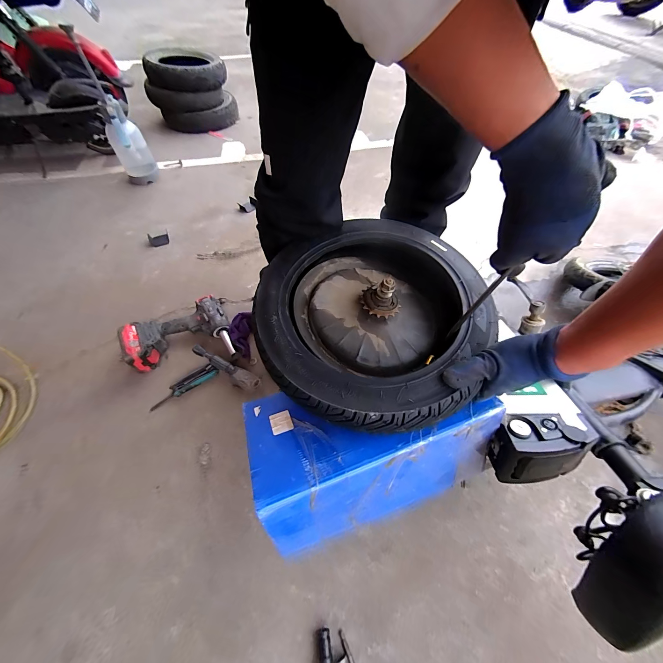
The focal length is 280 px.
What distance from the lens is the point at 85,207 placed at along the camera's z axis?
1.010 m

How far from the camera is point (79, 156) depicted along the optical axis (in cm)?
113.5

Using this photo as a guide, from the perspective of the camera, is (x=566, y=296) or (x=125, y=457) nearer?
(x=125, y=457)

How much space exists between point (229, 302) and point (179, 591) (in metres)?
0.637

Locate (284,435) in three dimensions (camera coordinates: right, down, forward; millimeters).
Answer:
(-66, 145, 388)

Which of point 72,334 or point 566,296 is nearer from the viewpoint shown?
point 72,334

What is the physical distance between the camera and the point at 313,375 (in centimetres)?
34.9

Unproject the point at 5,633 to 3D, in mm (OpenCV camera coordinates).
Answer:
(-491, 456, 423)

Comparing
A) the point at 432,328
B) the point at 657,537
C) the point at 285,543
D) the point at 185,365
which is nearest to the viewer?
the point at 657,537

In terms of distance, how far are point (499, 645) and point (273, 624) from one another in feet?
1.149

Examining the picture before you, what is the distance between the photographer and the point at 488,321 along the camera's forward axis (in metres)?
0.379

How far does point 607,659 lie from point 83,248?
1515mm

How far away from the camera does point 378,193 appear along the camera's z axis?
3.981 feet

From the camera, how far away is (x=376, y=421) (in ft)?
1.069

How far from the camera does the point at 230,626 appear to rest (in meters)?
0.438

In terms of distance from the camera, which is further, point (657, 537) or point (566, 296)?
point (566, 296)

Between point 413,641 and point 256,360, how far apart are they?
23.48 inches

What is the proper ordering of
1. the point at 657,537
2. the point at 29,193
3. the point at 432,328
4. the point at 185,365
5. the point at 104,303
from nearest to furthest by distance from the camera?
the point at 657,537, the point at 432,328, the point at 185,365, the point at 104,303, the point at 29,193

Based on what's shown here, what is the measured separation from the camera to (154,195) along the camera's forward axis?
1.084 m

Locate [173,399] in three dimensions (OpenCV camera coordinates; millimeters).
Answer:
(-375, 160, 665)

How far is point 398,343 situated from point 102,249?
3.432ft

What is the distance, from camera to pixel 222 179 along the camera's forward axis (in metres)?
1.162

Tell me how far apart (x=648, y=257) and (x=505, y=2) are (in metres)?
0.211
